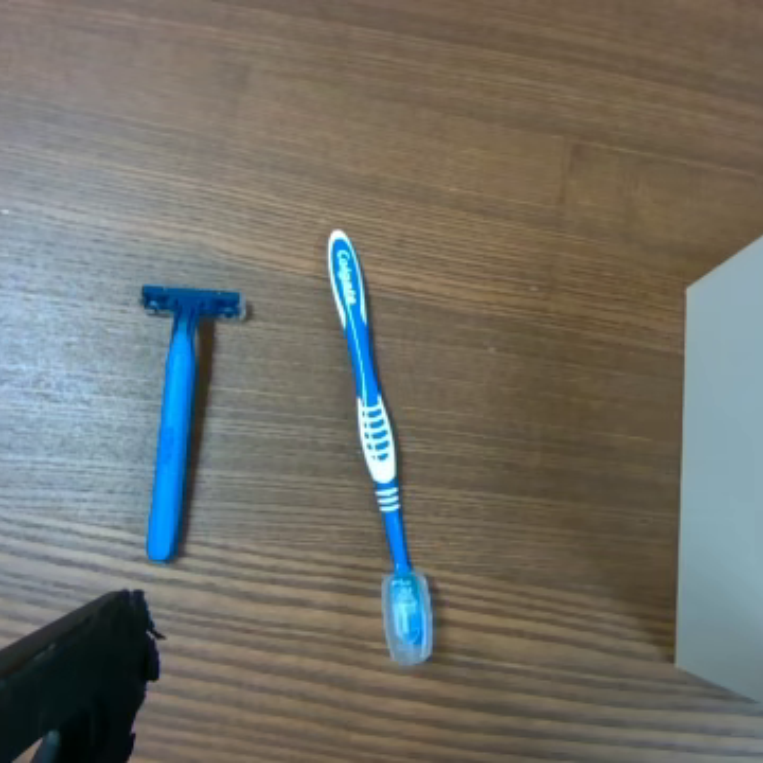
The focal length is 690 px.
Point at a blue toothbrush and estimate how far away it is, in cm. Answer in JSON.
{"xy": [405, 592], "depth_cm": 27.6}
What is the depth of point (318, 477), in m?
0.29
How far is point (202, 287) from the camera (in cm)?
30.2
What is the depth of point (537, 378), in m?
0.32
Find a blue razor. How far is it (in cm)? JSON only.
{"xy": [198, 306], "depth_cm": 28.9}
